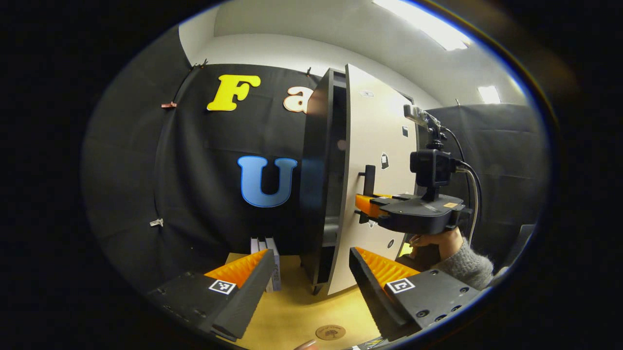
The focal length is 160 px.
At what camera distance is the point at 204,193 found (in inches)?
27.43

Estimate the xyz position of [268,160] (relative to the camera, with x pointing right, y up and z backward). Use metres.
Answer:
(-0.222, 0.096, -0.819)

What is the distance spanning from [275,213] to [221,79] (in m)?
0.999

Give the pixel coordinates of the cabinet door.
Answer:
[369,194]

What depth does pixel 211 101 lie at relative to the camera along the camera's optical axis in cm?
66.7

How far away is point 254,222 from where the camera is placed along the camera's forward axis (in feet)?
2.632

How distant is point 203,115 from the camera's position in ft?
2.168

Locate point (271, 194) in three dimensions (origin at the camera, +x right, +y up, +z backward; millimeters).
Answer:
(-207, -113, -833)

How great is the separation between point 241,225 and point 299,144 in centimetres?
62.5

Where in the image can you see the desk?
(296, 315)

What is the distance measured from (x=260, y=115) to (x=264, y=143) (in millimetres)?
188

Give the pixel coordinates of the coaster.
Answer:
[330,332]

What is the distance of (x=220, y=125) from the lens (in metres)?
0.707

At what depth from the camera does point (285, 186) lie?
2.821 ft

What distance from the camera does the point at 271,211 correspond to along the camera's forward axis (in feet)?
2.739

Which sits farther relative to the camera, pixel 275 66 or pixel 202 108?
pixel 275 66

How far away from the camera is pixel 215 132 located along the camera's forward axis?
0.700 metres

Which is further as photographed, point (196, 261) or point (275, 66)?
point (275, 66)

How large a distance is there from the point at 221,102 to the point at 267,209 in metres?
0.753
